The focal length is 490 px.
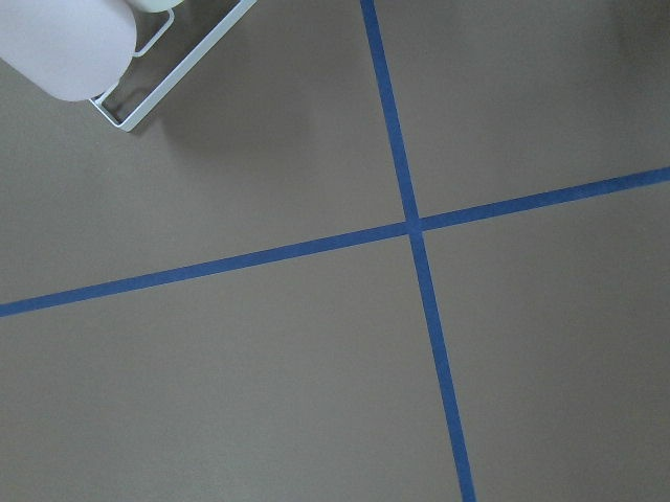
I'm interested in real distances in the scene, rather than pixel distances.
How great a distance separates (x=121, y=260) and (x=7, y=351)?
12.7cm

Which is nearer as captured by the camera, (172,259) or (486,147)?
(486,147)

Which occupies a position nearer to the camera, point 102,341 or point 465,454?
point 465,454

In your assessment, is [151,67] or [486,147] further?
[151,67]

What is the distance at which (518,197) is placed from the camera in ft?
1.168

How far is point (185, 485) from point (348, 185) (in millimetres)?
270

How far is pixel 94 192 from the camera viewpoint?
392 mm

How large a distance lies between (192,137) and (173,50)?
2.71 inches

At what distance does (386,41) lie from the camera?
36.5 centimetres

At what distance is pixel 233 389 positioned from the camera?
38.1cm

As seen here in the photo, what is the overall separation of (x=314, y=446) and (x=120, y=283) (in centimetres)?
20.0

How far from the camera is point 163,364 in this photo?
38.7cm

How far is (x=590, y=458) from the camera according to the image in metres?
0.353

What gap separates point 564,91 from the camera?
352mm

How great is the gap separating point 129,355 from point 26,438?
11.6cm

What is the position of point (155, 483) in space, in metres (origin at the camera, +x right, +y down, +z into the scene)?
(-0.144, 0.185, 0.389)

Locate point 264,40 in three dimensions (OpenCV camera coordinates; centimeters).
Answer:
(-5.4, -16.4, 37.5)

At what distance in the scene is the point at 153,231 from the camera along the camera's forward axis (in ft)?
1.269

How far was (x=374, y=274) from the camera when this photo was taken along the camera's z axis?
0.368 meters

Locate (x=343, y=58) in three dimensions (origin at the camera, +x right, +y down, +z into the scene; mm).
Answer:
(7, -148, 368)

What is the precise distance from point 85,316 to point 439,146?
1.019 feet
